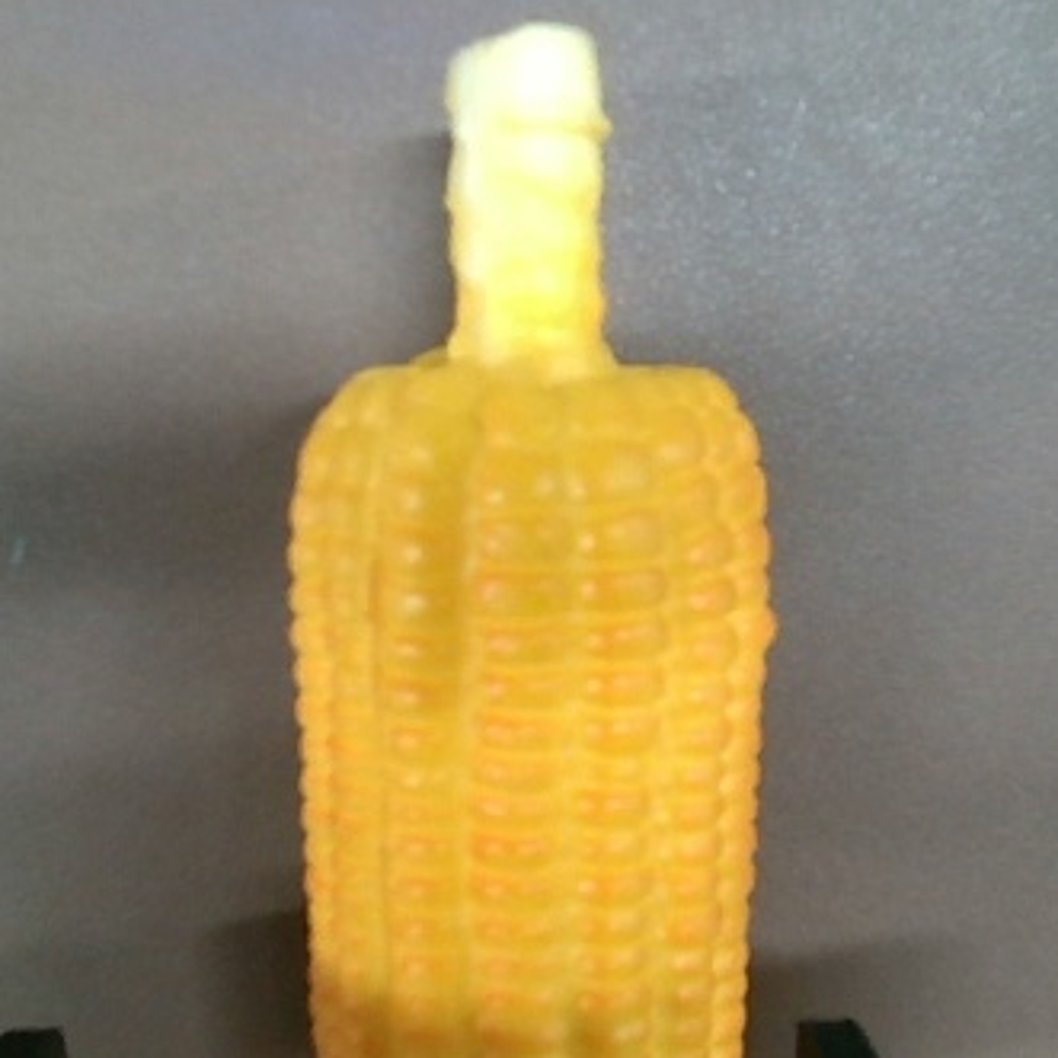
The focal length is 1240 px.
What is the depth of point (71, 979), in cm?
16.3
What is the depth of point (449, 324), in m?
0.146
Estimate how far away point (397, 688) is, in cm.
11.6
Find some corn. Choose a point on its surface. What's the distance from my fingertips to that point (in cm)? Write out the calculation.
Where the fingertips would meet: at (437, 1040), depth ≈ 16.4 cm
Corn: at (529, 519), depth ≈ 11.2 cm
Ahead = object depth − fingertip depth = 11.2 − 16.4 = -5.2 cm
Right of the fingertips ≈ 1.2 cm
Down from the fingertips ≈ -6.6 cm
Total distance = √(ahead² + right² + down²) = √((-5.2)² + 1.2² + (-6.6)²) = 8.5 cm
